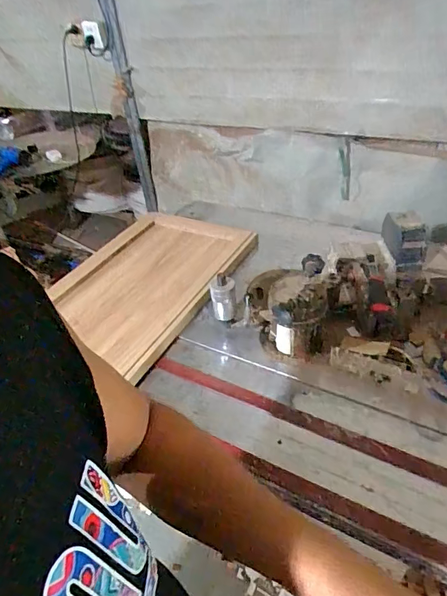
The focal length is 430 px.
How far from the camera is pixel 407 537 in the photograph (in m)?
0.626

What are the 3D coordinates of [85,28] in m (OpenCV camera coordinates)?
(-0.448, -0.875, 1.395)

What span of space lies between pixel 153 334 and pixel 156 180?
100.8 cm

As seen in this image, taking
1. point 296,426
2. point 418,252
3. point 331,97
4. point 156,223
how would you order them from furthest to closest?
1. point 331,97
2. point 156,223
3. point 418,252
4. point 296,426

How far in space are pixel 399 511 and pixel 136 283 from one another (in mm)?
817

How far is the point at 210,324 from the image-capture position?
99.9 cm

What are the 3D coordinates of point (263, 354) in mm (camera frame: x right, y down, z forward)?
(84, 121, 909)

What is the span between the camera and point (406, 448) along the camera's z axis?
2.454 ft

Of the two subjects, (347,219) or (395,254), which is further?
(347,219)

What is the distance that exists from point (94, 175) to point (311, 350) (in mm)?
2060

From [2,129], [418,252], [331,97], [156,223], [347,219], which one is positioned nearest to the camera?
[418,252]

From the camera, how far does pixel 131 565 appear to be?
272mm

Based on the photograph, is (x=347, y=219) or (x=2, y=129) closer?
(x=347, y=219)

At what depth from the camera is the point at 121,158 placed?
241.7 cm

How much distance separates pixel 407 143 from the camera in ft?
4.511

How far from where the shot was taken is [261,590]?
1309 mm

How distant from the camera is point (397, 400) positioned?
0.804 meters

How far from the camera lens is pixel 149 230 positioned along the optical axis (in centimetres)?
127.3

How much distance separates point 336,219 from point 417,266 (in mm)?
610

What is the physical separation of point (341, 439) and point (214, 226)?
2.350 feet

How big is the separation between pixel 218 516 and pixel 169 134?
1.553m

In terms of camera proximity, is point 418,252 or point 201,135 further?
point 201,135

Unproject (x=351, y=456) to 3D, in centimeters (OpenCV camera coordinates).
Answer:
(21.8, 27.0, 73.0)
